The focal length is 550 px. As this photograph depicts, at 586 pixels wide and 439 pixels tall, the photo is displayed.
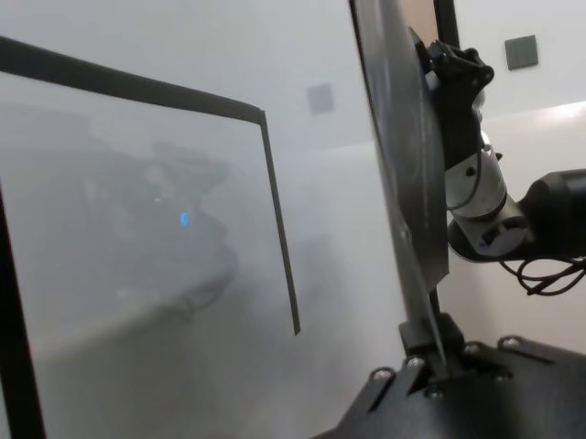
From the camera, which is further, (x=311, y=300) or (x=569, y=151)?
(x=569, y=151)

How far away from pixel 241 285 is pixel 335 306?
23.2cm

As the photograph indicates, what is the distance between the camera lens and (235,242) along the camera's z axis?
413 mm

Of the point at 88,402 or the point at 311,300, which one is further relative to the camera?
the point at 311,300

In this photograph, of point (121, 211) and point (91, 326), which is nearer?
point (91, 326)

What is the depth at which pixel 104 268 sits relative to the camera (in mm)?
272

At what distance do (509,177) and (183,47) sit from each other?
1502 millimetres

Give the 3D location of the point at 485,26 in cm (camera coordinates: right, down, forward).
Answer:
(56.4, -61.9, 168.6)

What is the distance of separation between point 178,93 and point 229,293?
141 millimetres

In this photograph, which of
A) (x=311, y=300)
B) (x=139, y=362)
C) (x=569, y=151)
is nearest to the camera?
(x=139, y=362)

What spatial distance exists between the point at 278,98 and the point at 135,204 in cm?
27.9

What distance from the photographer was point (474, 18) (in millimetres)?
1695

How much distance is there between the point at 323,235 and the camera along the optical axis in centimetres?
62.2

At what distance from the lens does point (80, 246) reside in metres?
0.258

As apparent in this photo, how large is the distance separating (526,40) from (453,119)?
1358 millimetres

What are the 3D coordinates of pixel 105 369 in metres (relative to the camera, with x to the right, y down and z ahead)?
(-0.092, 0.067, 0.263)

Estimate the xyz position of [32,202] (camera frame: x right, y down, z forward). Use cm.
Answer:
(-11.3, -1.2, 23.5)

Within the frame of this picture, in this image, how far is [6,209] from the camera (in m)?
0.222

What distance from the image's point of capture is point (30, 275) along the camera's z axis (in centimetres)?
22.9

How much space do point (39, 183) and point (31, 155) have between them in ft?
0.040

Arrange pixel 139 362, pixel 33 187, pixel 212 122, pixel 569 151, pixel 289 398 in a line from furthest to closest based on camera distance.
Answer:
1. pixel 569 151
2. pixel 289 398
3. pixel 212 122
4. pixel 139 362
5. pixel 33 187

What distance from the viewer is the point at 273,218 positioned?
0.488 m

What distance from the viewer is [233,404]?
37.6cm
